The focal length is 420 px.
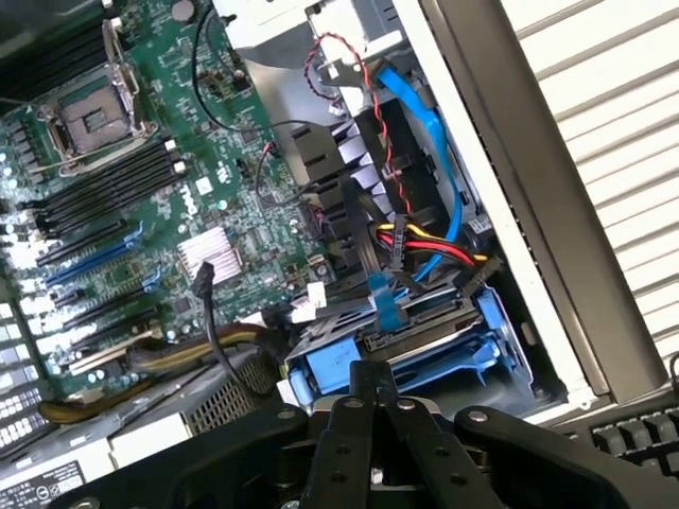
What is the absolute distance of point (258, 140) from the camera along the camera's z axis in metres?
0.362

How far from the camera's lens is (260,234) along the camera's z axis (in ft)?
1.196

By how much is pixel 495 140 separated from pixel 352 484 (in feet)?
0.554

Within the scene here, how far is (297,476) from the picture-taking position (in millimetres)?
100

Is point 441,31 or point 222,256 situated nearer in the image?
point 441,31

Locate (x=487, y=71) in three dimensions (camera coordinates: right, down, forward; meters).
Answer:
(0.069, -0.087, 0.192)

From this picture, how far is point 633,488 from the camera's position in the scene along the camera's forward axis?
0.246ft

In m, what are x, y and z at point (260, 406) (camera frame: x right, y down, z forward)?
(-0.059, 0.110, 0.310)

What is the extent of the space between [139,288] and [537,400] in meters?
0.328

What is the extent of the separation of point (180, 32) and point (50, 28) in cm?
12.1

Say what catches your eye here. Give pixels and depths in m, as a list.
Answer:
- disk [408, 345]: 0.220 m

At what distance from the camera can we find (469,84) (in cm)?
19.4

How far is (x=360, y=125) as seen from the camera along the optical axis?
268 mm

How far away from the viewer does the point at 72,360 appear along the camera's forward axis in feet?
1.237

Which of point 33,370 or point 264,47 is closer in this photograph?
point 264,47

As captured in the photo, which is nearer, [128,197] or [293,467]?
[293,467]

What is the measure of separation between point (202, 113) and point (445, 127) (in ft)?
0.810

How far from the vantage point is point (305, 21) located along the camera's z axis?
27.2cm
